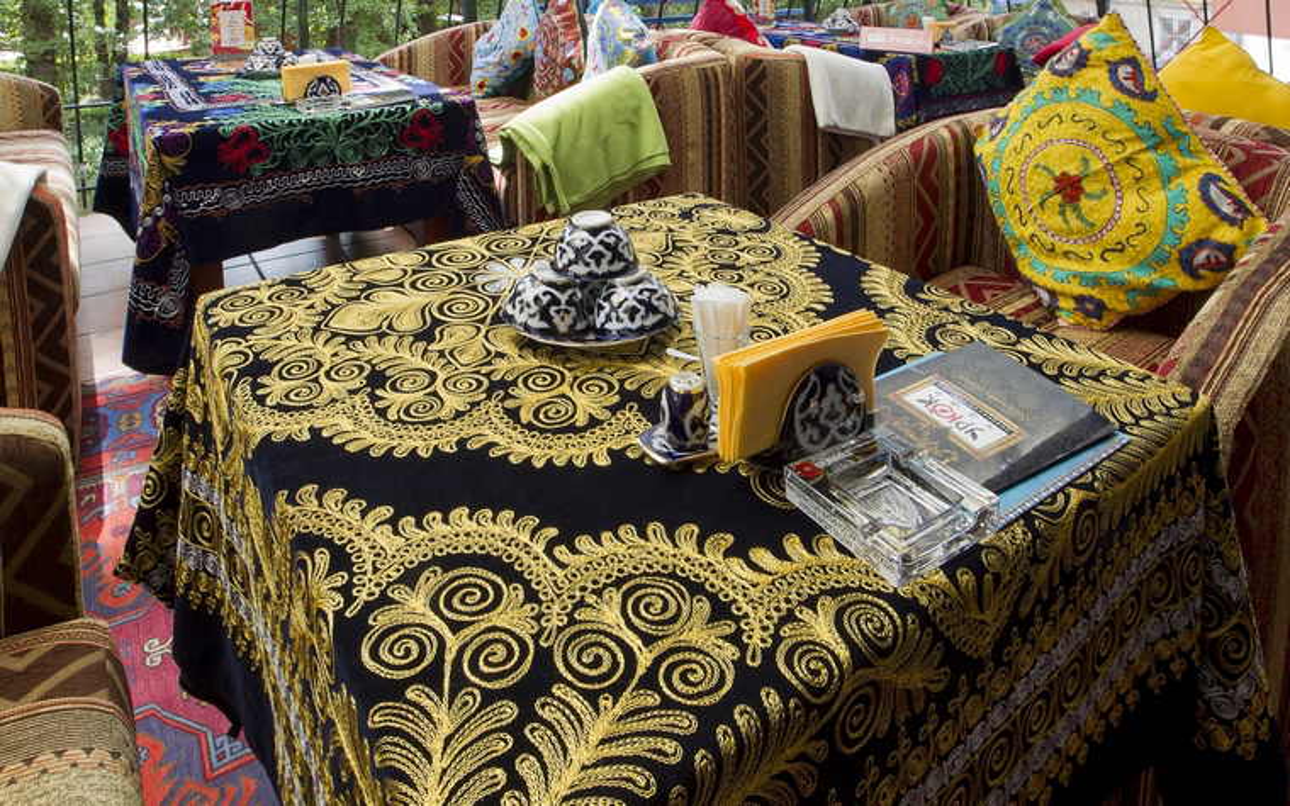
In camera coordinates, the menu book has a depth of 47 inches.
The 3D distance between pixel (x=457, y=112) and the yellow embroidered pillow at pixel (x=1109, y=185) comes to 50 inches.
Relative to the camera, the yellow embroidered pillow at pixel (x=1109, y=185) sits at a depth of 70 inches.
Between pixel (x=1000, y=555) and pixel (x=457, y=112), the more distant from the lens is pixel (x=457, y=112).
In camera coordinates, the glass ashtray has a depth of 42 inches.
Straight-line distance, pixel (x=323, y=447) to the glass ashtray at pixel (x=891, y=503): 20 inches.
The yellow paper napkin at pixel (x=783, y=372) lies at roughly 43 inches from the camera.
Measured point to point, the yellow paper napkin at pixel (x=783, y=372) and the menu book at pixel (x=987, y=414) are 9 inches apart.
